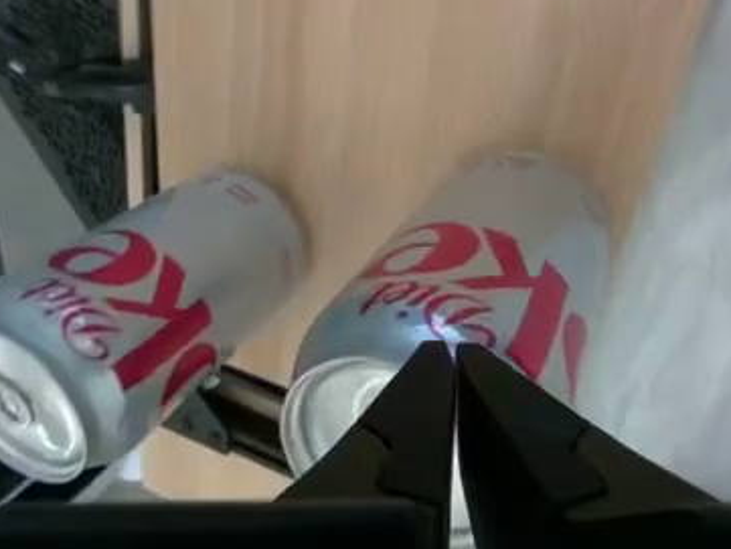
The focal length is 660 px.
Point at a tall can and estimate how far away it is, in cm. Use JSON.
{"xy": [96, 333], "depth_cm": 17.9}
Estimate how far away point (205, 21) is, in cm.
24.9
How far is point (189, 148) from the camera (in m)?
0.278
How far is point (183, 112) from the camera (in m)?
0.271
